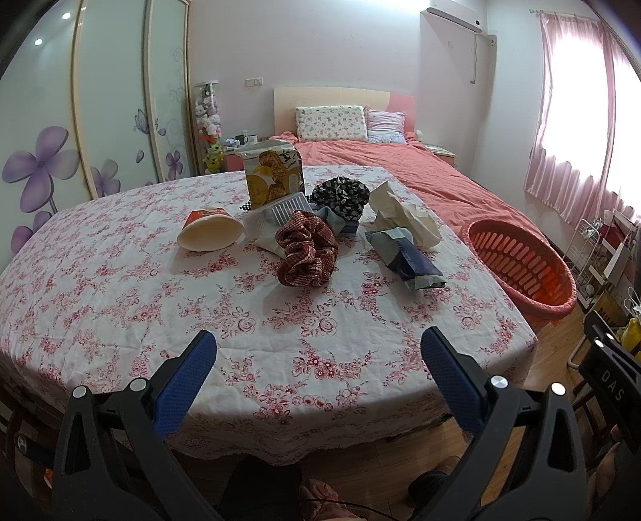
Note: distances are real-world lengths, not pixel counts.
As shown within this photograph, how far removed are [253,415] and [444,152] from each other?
2954mm

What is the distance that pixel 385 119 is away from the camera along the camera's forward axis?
2.164 m

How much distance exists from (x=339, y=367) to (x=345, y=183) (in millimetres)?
250

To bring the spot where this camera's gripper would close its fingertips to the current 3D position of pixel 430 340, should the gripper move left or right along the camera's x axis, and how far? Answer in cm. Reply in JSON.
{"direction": "right", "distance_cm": 5.1}

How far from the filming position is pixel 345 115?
6.765 feet

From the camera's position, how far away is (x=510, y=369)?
0.215 meters

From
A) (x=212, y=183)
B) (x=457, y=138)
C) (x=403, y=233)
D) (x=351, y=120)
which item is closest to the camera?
(x=403, y=233)

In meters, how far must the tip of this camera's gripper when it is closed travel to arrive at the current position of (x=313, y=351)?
0.085

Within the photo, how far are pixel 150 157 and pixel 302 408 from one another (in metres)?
1.950

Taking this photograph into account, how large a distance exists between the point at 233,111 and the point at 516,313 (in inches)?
105.22

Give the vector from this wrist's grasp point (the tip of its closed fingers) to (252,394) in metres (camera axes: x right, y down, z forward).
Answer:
(-0.052, 0.069, 0.038)

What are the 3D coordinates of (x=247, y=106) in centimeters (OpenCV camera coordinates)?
(-72.4, -156.0, 206.5)

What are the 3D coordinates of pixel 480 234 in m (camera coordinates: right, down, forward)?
(0.347, -0.058, 0.452)

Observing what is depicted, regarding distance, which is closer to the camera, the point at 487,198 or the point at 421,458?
the point at 421,458

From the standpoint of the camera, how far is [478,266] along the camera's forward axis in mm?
301

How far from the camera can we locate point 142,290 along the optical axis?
24.7 cm

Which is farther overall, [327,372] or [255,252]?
[255,252]

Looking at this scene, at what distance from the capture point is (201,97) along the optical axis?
1.776 meters

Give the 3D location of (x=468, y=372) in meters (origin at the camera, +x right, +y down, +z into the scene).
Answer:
(0.053, 0.040, 0.071)

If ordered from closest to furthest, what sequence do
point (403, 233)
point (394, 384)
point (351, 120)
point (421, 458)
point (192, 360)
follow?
1. point (192, 360)
2. point (394, 384)
3. point (403, 233)
4. point (421, 458)
5. point (351, 120)

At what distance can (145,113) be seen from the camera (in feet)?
3.914

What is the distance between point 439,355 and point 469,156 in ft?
11.798

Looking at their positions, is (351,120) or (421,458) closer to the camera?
(421,458)

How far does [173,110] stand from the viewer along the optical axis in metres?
1.585

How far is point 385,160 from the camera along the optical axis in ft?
5.517

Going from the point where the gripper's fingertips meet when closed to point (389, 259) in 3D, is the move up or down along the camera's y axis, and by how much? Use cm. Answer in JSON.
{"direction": "up", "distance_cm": 3.7}

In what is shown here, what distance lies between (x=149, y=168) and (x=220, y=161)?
33.72 inches
